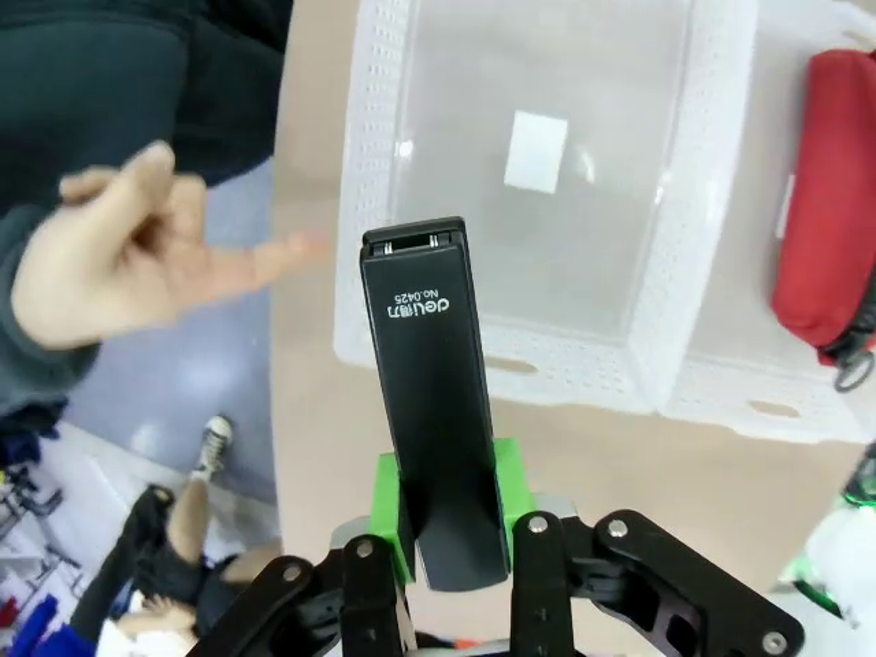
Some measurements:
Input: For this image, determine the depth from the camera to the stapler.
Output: It's about 131 mm away.
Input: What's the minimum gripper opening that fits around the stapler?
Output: Around 27 mm across.
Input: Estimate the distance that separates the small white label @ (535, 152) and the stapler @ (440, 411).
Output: Around 241 mm.
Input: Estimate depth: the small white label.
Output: 314 mm.
